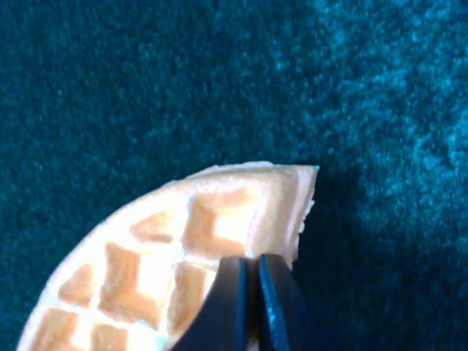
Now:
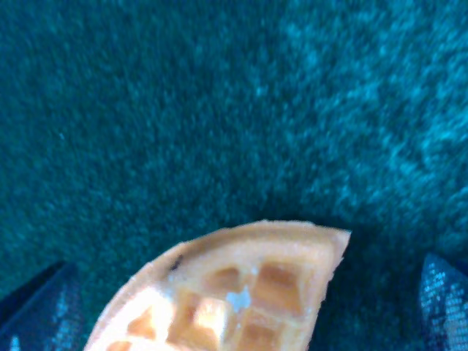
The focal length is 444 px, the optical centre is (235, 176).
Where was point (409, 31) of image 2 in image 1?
[443, 19]
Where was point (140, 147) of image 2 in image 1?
[144, 113]
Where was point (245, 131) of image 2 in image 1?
[260, 106]
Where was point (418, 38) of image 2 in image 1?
[452, 28]
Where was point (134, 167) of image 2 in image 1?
[135, 133]
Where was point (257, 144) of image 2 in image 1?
[271, 122]
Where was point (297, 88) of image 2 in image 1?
[321, 66]
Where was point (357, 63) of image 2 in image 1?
[386, 47]
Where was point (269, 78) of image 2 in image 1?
[291, 53]
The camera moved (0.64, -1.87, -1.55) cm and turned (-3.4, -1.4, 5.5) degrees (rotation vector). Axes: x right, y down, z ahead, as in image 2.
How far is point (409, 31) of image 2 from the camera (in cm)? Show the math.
In image 1: (443, 19)
Lens distortion: small
Corrected for the turn = (443, 19) rotated by (3.4, 1.4, -5.5) degrees = (444, -34)
Disparity in y = -34 - 31 = -65 px
Pixels from centre = -34 - 176 = -210 px
Depth = (focal length × move down - pixels from centre × move ahead) / disparity = (444 × (-1.87) - (-210) × (-1.55)) / (-65) = (-830.28 - 325.5) / (-65) = -1155.78 / (-65) = 17.8 cm
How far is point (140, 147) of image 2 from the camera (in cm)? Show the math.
In image 1: (144, 113)
Lens distortion: small
Corrected for the turn = (144, 113) rotated by (3.4, 1.4, -5.5) degrees = (148, 95)
Disparity in y = 95 - 147 = -52 px
Pixels from centre = 95 - 176 = -81 px
Depth = (focal length × move down - pixels from centre × move ahead) / disparity = (444 × (-1.87) - (-81) × (-1.55)) / (-52) = (-830.28 - 125.55) / (-52) = -955.83 / (-52) = 18.4 cm
